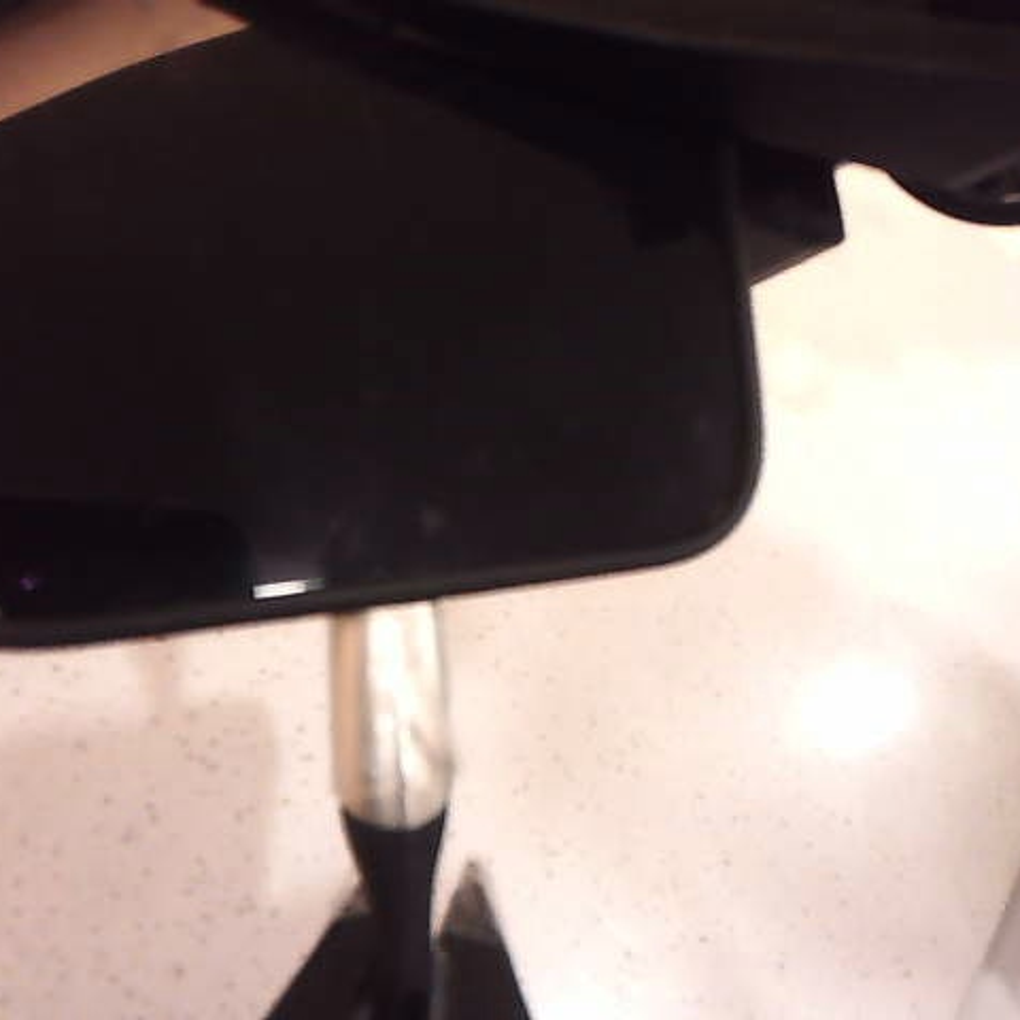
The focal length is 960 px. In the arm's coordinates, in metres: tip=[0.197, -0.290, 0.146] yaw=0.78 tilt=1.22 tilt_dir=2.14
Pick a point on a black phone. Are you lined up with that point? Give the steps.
Black phone: at (307, 319)
Spot straight below the gripper: (214, 1017)
Error right in the image ~ -0.030 m (measured parallel to the ground, though from here the point appears right of the landing spot)
Error up in the image ~ 0.031 m
Image right, in the arm's axes = (cos(yaw), sin(yaw)) = (cos(0.78), sin(0.78)) = (0.711, 0.703)
Image up, in the arm's axes = (-sin(yaw), cos(yaw)) = (-0.703, 0.711)
Move = error right * image right + error up * image up = -0.030 * (0.711, 0.703) + 0.031 * (-0.703, 0.711) = (-0.043, 0.001) m
Target = tip + move = (0.197, -0.290) + (-0.043, 0.001) = (0.154, -0.289) m
Distance to move = sqrt((-0.043)**2 + 0.001**2) = 0.043 m
Lined up (within 0.02 m)? 0.043 >= 0.02, so no
